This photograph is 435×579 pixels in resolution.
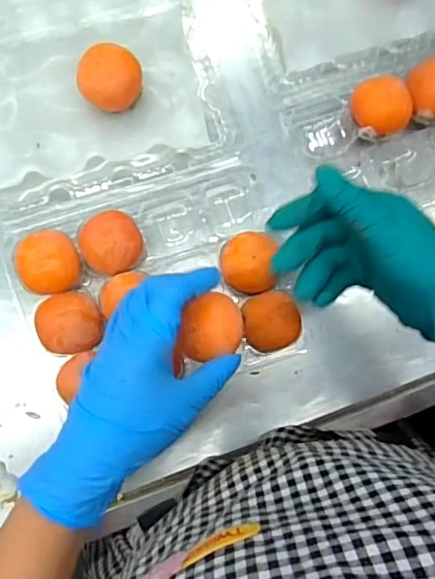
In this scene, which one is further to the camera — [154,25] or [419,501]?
[154,25]

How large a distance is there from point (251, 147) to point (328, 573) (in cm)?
37.6

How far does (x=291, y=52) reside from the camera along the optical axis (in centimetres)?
50.8

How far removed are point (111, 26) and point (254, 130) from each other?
15.0 centimetres

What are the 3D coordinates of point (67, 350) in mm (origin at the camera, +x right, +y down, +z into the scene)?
(-116, 51, 436)

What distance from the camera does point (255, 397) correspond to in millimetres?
486

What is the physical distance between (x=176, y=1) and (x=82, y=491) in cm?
41.9

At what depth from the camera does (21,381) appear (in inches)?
18.67

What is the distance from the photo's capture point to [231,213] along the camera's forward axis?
49.5cm

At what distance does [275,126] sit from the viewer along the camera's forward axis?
0.51 metres

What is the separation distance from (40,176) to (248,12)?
24.0 centimetres

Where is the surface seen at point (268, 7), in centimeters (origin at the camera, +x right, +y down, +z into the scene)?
(5.0, -25.5, 51.9)

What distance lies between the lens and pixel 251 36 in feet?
1.68

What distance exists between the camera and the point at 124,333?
33.3 centimetres

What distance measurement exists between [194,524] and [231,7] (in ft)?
1.46

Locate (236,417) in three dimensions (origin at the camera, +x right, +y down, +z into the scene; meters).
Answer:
(0.019, 0.118, 0.484)

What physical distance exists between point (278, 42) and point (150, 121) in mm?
139

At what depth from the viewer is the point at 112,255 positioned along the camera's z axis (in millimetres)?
442

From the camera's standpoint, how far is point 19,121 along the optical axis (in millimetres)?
486
